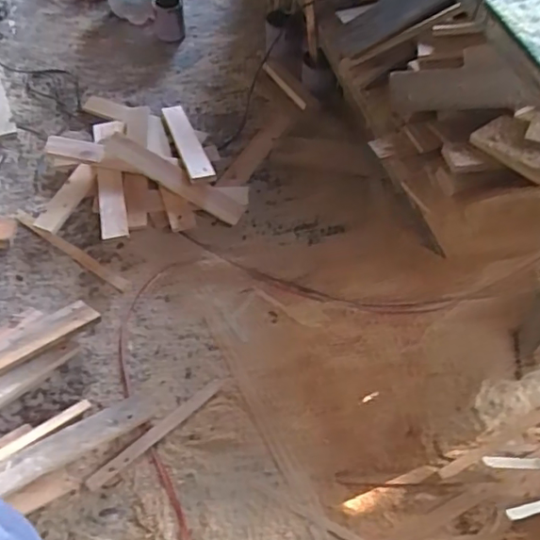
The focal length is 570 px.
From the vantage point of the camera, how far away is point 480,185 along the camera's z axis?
4.398 feet

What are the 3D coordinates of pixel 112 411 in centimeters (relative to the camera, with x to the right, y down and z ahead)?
(-35.0, 31.4, 125.6)

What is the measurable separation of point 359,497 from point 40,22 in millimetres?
1946

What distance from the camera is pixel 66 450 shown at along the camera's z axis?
3.794ft

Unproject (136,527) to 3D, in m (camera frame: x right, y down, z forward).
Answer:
(-0.279, 0.536, 1.182)

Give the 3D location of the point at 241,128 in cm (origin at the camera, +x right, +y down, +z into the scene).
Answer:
(-9.3, -46.1, 185.2)

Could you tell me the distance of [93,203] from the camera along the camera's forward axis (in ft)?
5.263

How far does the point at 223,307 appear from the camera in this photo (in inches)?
57.96

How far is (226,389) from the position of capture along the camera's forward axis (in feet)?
4.463

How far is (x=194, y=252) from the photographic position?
60.42 inches

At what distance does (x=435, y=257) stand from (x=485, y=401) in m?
0.361

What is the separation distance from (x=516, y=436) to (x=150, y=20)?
71.13 inches

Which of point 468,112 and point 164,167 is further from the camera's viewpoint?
point 164,167

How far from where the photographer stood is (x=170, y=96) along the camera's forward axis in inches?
74.62

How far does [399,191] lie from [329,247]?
0.247m

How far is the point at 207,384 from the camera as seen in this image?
4.478 feet

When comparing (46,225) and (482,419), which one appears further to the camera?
(46,225)

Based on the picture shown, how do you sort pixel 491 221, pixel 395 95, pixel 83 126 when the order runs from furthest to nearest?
pixel 83 126, pixel 395 95, pixel 491 221

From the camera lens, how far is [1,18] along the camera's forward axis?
2.096m

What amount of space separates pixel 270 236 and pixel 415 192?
41.8 cm

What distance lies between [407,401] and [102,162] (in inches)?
40.71

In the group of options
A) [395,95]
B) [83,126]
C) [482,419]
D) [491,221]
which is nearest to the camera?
[482,419]

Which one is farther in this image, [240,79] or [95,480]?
[240,79]
